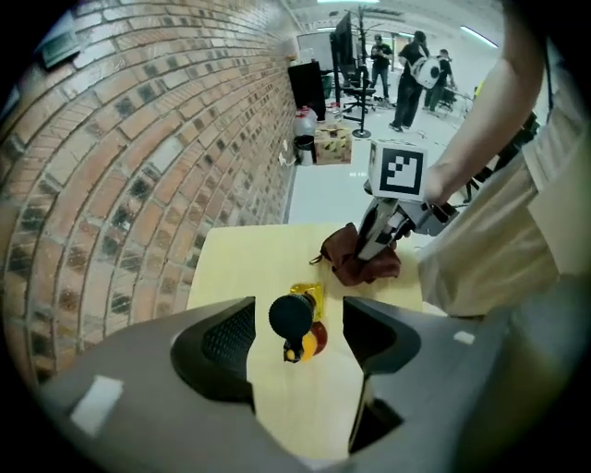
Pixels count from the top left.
Of pixel (274,248) and pixel (360,193), which lies nearer to the camera?
[a] pixel (274,248) [b] pixel (360,193)
[a] pixel (274,248)
I'd like the distance from the camera to pixel (248,108).
[a] 0.88 m [b] 0.62 m
[b] 0.62 m
What's the depth of the pale wood bench at pixel (269,250) in this frame?
[a] 0.10 m [b] 0.15 m [c] 0.24 m [d] 0.36 m
[d] 0.36 m
Distance to pixel (259,205) exceeds distance to pixel (397,252) by how much?
[a] 0.25 m [b] 0.54 m
[b] 0.54 m
what is distance between the pale wood bench at pixel (269,250) and pixel (193,303)
[a] 0.05 m [b] 0.29 m [c] 0.10 m [d] 0.17 m
[b] 0.29 m
distance camera pixel (285,204)
[a] 0.67 m [b] 1.26 m
[b] 1.26 m
Estimate the camera's range to pixel (193,303).
[a] 0.33 m [b] 0.17 m [c] 0.65 m
[a] 0.33 m
